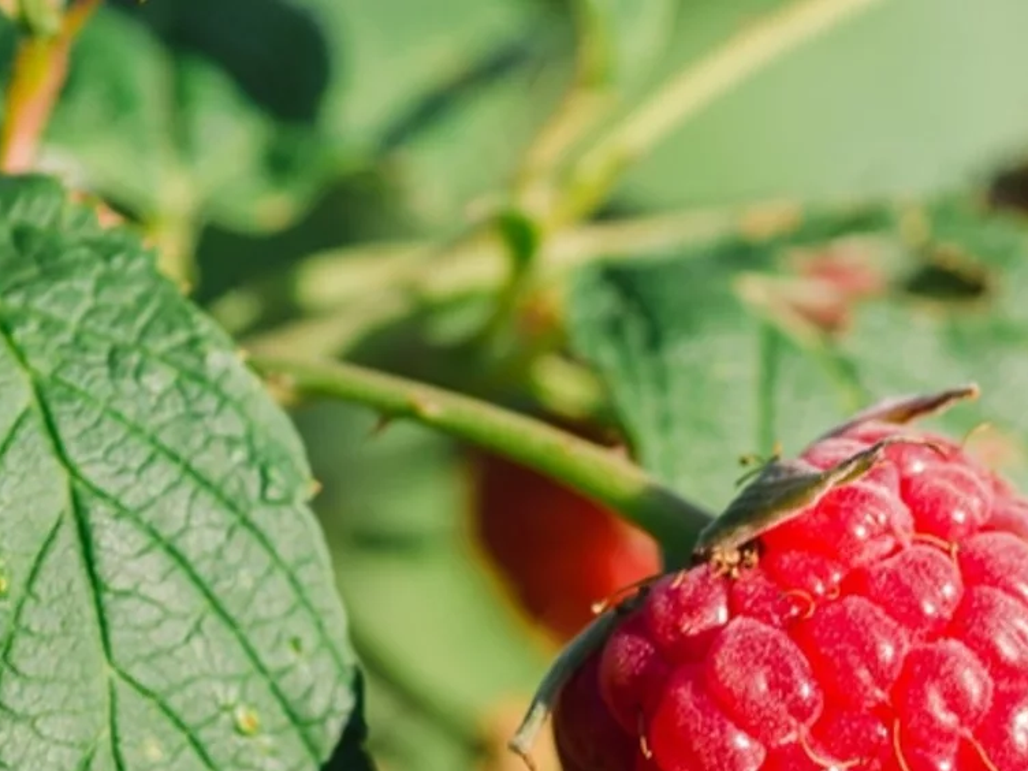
Question: What's the range from the camera to the raspberry plant branch seen at [506, 442]?
Answer: Approx. 14.4 cm

Question: quick q: the red raspberry seen at [902, 749] farther from cam than point [1004, 394]? Return a boolean.
Answer: False

Question: Camera distance of the green leaf seen at [112, 737]?
Answer: Approx. 13.4 cm

Question: Given 6 cm, is point [63, 413] nearer the camera than that? Return a boolean.
Answer: False

Question: The green leaf seen at [112, 737] to the raspberry plant branch seen at [506, 442], how far?
Answer: Approx. 1.8 cm

Question: Quick one: depth of point [126, 525]?
Answer: Approx. 13.6 cm

Question: Are the camera and point [628, 290] separated by more than 7 cm? Return a boolean.
Answer: True

